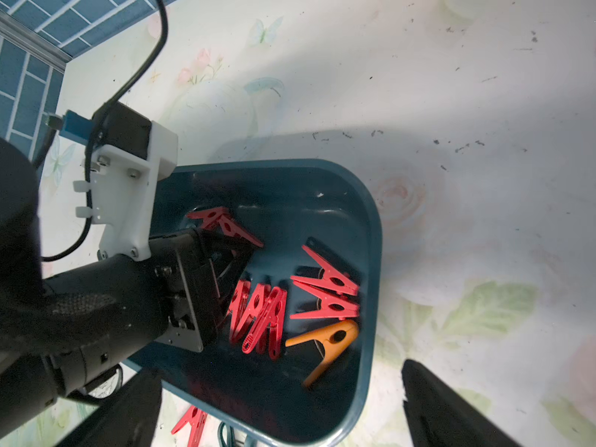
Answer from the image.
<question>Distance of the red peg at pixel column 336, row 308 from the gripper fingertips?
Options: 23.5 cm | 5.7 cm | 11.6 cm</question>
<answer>11.6 cm</answer>
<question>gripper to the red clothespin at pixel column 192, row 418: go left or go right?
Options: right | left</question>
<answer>left</answer>
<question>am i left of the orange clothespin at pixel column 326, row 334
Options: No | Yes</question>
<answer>Yes</answer>
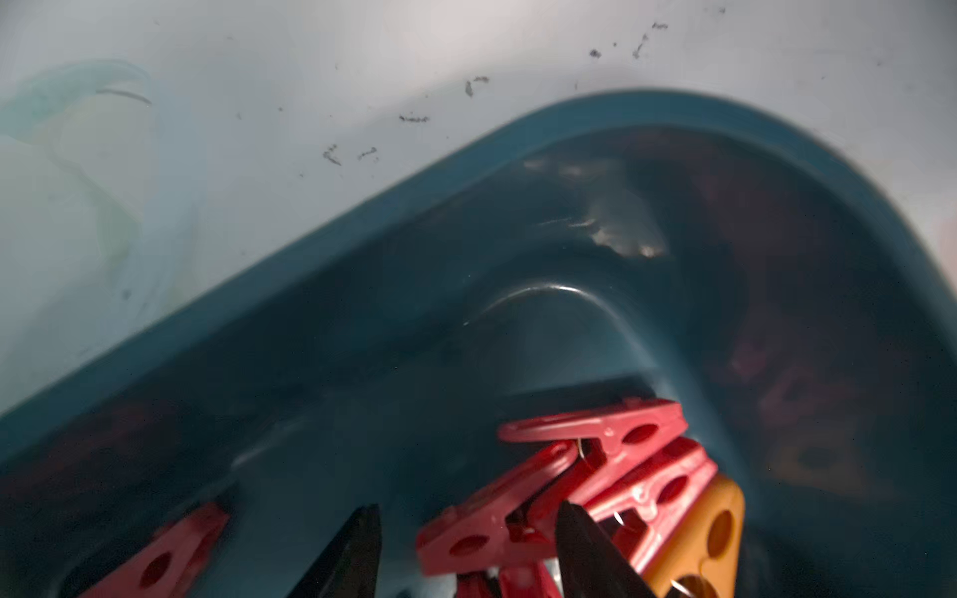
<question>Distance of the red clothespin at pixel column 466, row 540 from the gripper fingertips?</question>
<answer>1.8 cm</answer>
